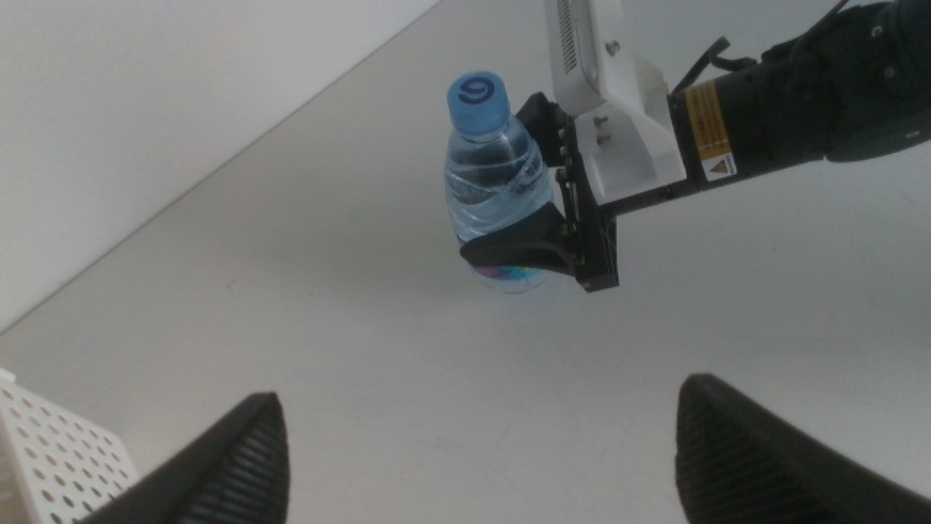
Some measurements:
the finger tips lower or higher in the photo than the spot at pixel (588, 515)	higher
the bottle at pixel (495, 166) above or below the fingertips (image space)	above
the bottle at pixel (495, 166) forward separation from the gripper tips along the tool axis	24.9 centimetres
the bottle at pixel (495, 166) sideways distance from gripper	right 1.3 centimetres
